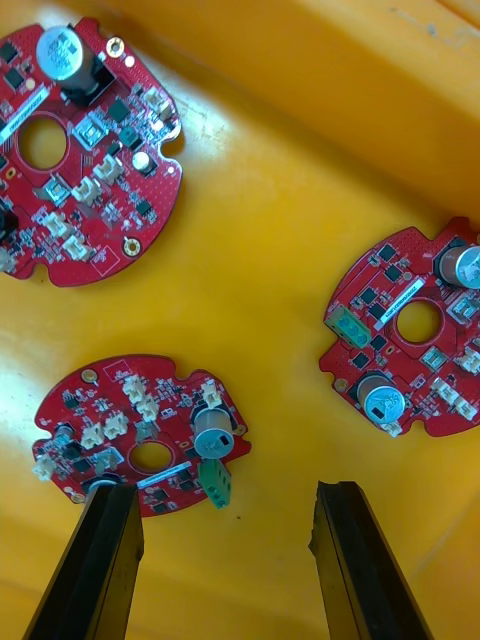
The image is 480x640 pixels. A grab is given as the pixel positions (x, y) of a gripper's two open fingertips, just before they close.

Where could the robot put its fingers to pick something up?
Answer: [[166, 415], [254, 407]]

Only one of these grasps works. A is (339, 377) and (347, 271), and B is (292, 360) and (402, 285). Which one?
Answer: B

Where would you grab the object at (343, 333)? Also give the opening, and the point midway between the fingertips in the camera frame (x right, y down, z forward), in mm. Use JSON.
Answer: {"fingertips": [[317, 352], [377, 299]], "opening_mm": 32, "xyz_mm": [48, 6, 162]}

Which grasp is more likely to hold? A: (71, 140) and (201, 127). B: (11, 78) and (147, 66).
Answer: B

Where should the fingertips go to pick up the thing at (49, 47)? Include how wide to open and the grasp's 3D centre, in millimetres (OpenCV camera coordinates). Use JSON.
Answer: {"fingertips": [[42, 115], [115, 27]], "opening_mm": 38, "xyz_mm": [-52, -82, 133]}

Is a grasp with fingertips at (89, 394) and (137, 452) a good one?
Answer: Yes

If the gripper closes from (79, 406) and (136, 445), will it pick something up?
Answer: Yes

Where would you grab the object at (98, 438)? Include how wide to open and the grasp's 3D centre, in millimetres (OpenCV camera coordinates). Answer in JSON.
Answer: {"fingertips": [[86, 404], [123, 451]], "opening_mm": 29, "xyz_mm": [-53, 50, 167]}

